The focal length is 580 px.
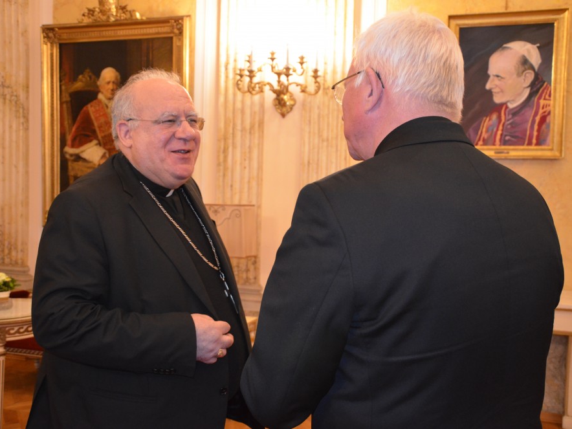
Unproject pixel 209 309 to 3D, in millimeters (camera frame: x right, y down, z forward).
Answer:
(-302, 375, 2270)

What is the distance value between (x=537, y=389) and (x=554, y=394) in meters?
4.45

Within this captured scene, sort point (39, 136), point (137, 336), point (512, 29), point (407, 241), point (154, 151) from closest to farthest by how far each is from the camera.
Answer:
point (407, 241) < point (137, 336) < point (154, 151) < point (512, 29) < point (39, 136)

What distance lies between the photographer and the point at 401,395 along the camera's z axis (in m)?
1.26

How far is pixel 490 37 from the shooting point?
17.4 ft

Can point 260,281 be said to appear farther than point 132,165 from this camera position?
Yes

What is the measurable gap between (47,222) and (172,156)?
0.56 meters

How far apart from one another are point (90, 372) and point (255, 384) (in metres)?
1.08

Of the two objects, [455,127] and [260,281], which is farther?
[260,281]

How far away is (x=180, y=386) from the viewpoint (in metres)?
2.18

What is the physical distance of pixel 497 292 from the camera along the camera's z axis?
129cm

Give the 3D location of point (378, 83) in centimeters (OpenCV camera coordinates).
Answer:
(23, -32, 142)

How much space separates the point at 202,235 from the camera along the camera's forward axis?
103 inches

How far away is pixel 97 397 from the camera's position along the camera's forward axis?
84.1 inches

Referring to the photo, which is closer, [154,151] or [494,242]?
[494,242]

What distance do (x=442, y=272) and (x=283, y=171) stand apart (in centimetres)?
485

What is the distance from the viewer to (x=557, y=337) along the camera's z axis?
17.6 ft

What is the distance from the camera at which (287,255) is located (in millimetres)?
1292

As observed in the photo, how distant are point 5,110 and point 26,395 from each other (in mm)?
3415

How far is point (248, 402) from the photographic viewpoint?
1363mm

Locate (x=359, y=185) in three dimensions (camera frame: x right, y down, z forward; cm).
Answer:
(16, -6, 128)

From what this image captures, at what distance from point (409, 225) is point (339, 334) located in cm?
28

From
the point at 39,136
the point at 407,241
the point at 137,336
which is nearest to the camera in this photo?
the point at 407,241
